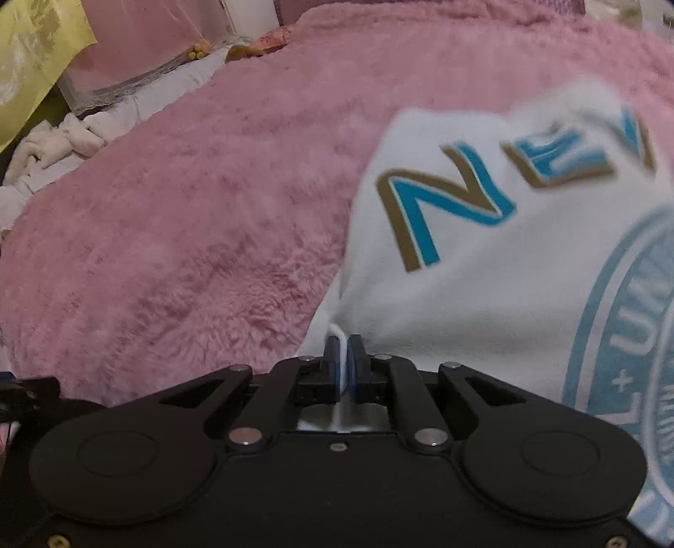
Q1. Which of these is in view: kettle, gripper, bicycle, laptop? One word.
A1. Gripper

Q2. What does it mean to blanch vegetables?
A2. Boil briefly, then cool in ice water

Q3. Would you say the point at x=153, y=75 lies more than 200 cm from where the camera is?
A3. no

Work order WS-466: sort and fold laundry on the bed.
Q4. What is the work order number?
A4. WS-466

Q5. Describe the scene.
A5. A black gripper holds the edge of a white cloth printed with blue and brown lettering. The cloth lies on a fluffy pink blanket that covers most of the view. Some pale fabric and a yellow item are visible at the upper left.

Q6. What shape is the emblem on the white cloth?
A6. The emblem appears to be round, though only part of it is in view.

